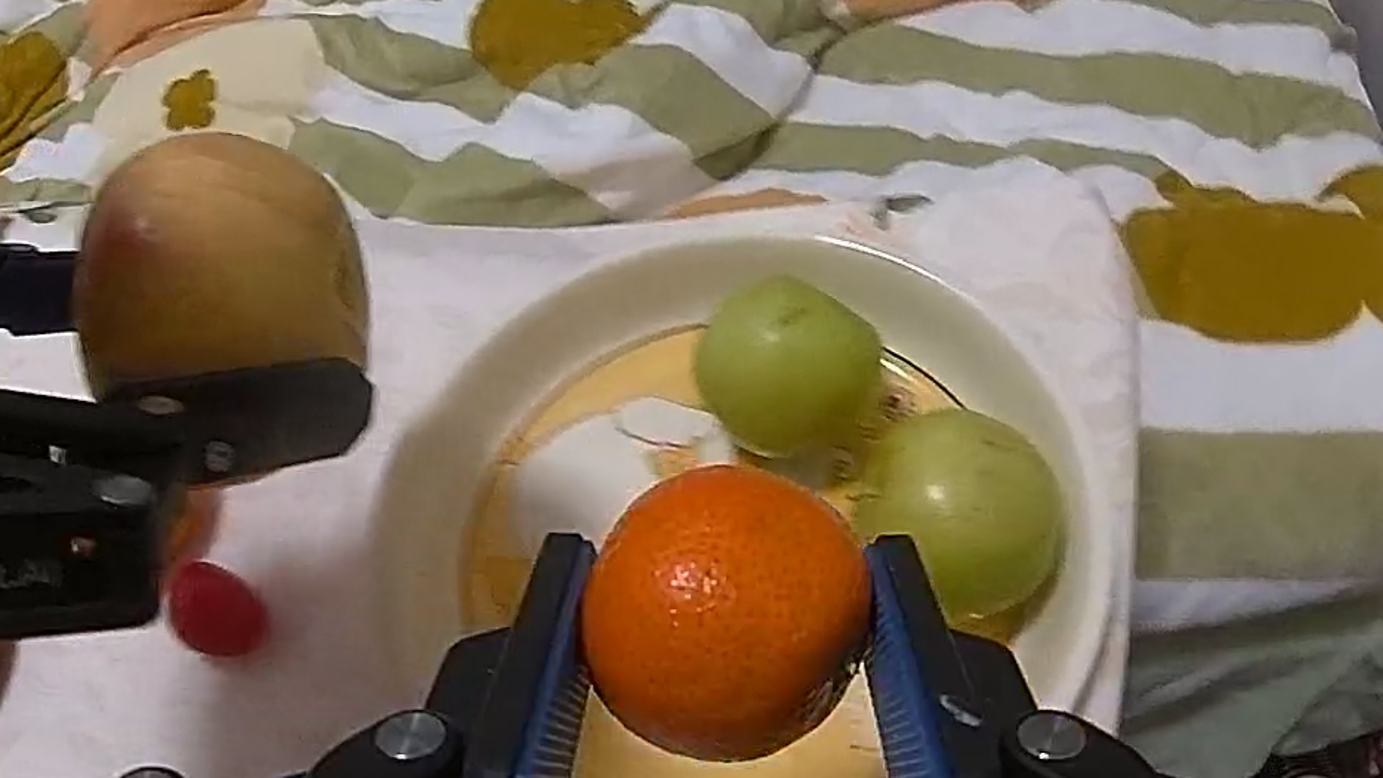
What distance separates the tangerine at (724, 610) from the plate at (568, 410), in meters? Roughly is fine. 0.20 meters
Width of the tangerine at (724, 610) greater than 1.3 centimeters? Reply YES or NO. YES
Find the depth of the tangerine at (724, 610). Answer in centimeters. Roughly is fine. 10 centimeters
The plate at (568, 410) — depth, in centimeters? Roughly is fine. 29 centimeters
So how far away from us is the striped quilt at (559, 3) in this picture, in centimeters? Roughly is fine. 72 centimeters
